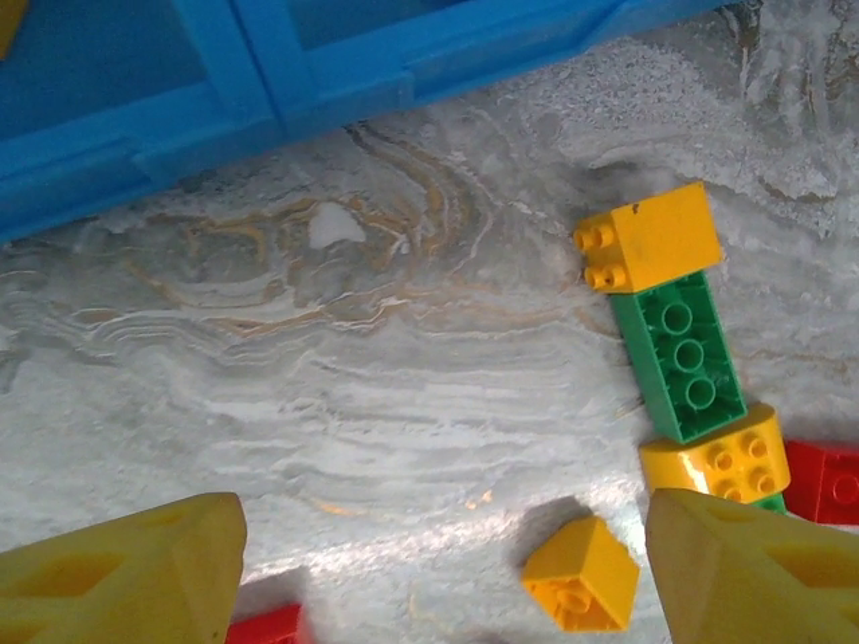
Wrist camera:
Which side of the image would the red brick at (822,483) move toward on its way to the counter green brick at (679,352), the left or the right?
left
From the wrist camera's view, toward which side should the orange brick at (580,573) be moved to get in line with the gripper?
left
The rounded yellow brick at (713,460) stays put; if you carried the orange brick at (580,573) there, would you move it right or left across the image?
right
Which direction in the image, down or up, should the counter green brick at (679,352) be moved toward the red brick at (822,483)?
down
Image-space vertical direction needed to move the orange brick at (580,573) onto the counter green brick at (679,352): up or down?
up
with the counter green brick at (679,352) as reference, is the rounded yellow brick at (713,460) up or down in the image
down
